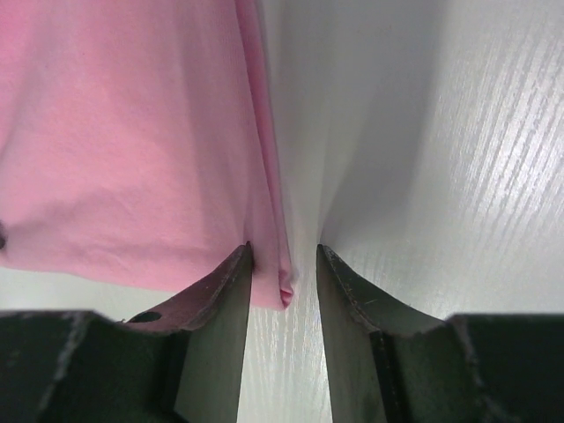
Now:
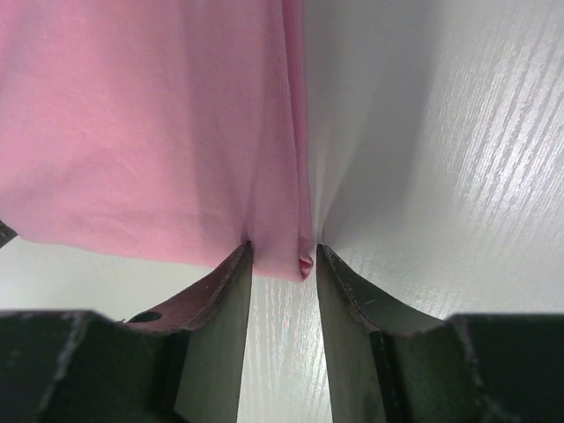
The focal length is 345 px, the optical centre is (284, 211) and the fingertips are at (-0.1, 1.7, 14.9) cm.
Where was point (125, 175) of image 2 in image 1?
[123, 213]
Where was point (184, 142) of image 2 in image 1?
[174, 185]
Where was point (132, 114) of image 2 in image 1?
[127, 162]
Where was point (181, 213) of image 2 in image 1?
[171, 248]
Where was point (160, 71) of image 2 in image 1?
[148, 128]
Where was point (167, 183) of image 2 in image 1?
[162, 219]
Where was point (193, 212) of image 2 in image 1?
[183, 247]
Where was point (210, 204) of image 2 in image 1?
[199, 239]
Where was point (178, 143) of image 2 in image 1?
[168, 186]
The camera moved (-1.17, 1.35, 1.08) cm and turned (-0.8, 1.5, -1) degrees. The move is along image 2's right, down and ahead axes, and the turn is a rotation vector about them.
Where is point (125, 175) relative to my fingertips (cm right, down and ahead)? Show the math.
In image 1: (123, 213)
Lens distortion: small
Corrected for the turn = (123, 213) rotated by (0.8, -1.5, 1) degrees = (112, 205)
Disparity in y = 205 - 175 = 30 px
Pixels from centre = 205 - 211 = -6 px
Depth = (focal length * move down - pixels from centre * move ahead) / disparity = (345 * 1.35 - (-6) * 1.08) / 30 = (465.75 - (-6.48)) / 30 = 472.23 / 30 = 15.7 cm
Right of the camera = (x - centre x) * depth / focal length = (125 - 284) * 15.7 / 345 = -7.2 cm
Down from the camera = (y - centre y) * depth / focal length = (175 - 211) * 15.7 / 345 = -1.6 cm
From the fingertips = (right, down, depth) - fingertips = (-7.2, -1.6, 15.7) - (-0.1, 1.7, 14.9) = (-7.1, -3.3, 0.8) cm
Would the fingertips close on that exact spot? no
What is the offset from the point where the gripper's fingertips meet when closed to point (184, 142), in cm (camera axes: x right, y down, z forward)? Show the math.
In image 1: (174, 185)
Lens distortion: small
Corrected for the turn = (174, 185) rotated by (0.8, -1.5, 1) degrees = (164, 178)
Disparity in y = 178 - 142 = 36 px
Pixels from centre = 178 - 211 = -33 px
Depth = (focal length * move down - pixels from centre * move ahead) / disparity = (345 * 1.35 - (-33) * 1.08) / 36 = (465.75 - (-35.64)) / 36 = 501.39 / 36 = 13.9 cm
Right of the camera = (x - centre x) * depth / focal length = (184 - 284) * 13.9 / 345 = -4.0 cm
Down from the camera = (y - centre y) * depth / focal length = (142 - 211) * 13.9 / 345 = -2.8 cm
From the fingertips = (right, down, depth) - fingertips = (-4.0, -2.8, 13.9) - (-0.1, 1.7, 14.9) = (-3.9, -4.5, -1.0) cm
Would the fingertips close on that exact spot? no
